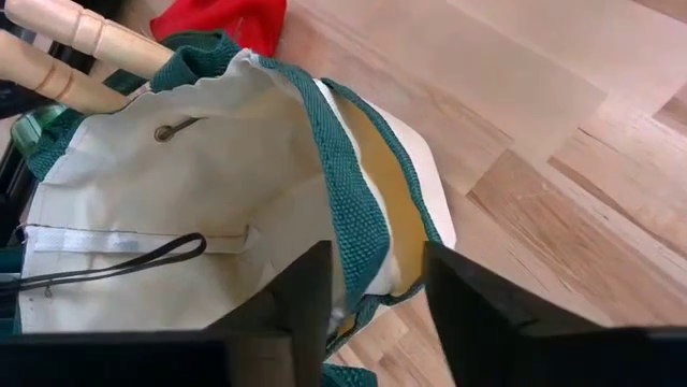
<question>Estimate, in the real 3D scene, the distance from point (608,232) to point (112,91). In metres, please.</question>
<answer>0.258m.</answer>
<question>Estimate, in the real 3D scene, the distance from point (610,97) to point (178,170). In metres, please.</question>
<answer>0.238m.</answer>
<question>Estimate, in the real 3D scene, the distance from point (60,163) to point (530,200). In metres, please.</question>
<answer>0.251m.</answer>
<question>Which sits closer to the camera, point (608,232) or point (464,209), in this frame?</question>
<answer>Point (608,232).</answer>
